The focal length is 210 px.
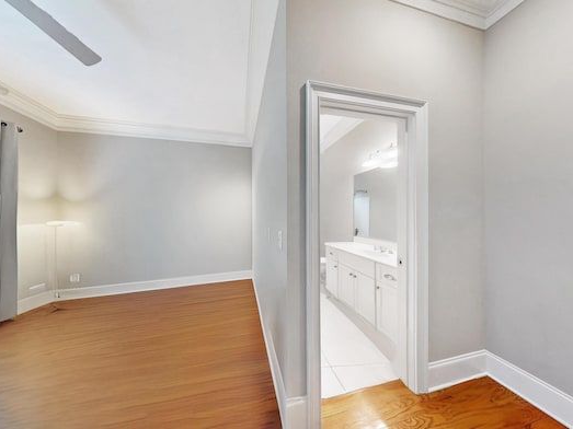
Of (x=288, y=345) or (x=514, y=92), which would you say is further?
(x=514, y=92)

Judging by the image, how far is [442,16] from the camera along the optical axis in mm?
1476

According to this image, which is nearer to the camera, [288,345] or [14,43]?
[288,345]

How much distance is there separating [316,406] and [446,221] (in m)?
1.45

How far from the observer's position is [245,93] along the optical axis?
2.68 meters

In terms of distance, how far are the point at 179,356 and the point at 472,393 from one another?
2351mm

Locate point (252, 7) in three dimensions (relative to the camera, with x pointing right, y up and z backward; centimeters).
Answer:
(-24, 152, -156)

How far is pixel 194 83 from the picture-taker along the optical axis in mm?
2482

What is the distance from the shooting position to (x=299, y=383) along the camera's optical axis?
46.4 inches

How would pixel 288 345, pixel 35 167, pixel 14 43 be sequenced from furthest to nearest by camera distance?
1. pixel 35 167
2. pixel 14 43
3. pixel 288 345

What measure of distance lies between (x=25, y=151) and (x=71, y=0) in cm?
251

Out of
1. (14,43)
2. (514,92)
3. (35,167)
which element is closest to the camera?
(514,92)

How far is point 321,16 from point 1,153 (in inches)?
152

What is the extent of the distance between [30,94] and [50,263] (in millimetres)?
2306

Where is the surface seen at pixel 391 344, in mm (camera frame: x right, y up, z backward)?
(992, -1215, -1941)

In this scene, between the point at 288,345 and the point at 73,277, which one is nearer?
the point at 288,345

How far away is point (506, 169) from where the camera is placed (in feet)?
4.75

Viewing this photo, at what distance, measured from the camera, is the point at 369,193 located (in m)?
3.14

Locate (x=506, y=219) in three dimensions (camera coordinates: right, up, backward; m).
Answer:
(1.58, -0.03, -1.45)

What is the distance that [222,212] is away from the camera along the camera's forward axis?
13.3 feet

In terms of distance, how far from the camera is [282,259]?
4.34 ft

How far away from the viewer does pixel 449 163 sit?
4.91 feet

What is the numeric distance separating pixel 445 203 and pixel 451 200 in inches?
2.7
